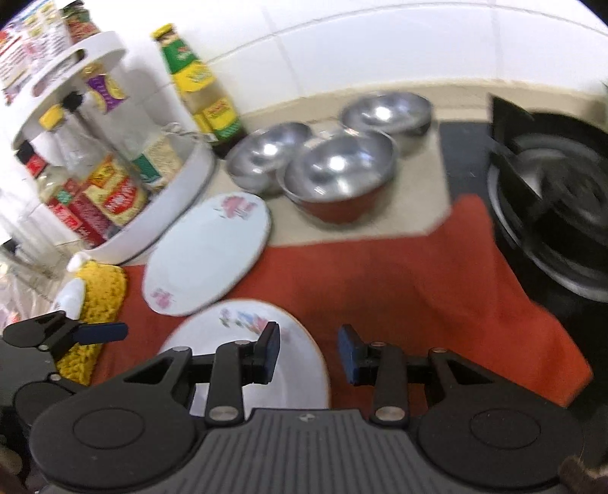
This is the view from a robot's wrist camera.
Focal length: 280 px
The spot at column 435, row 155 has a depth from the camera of 11.5 inches.
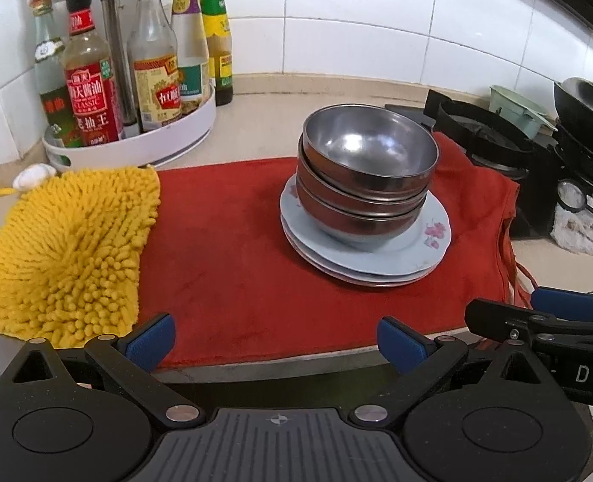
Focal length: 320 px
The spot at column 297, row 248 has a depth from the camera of 11.1 inches.
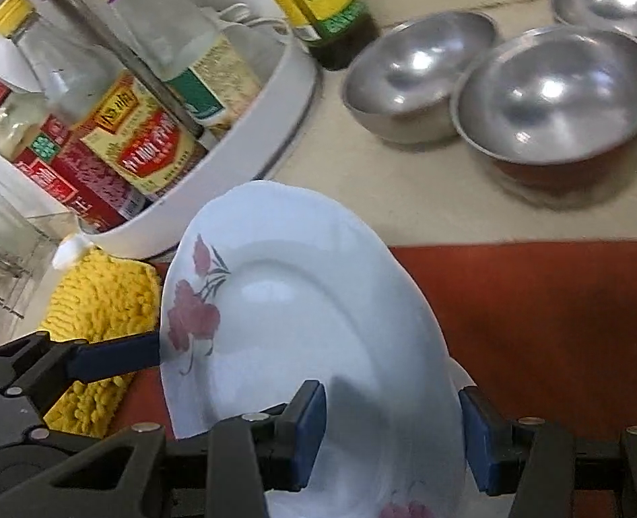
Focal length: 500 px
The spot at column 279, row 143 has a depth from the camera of 16.3 inches.
